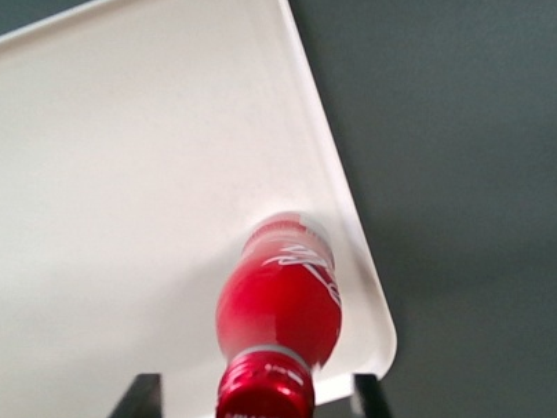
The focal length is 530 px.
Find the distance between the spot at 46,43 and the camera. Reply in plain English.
The distance from the camera to the spot at 46,43 comes out to 31.0 cm.
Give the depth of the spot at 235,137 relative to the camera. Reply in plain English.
From where the picture was taken, the spot at 235,137 is about 31.4 cm away.
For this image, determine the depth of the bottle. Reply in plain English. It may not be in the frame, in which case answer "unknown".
The distance between the lens and the bottle is 18.7 cm.
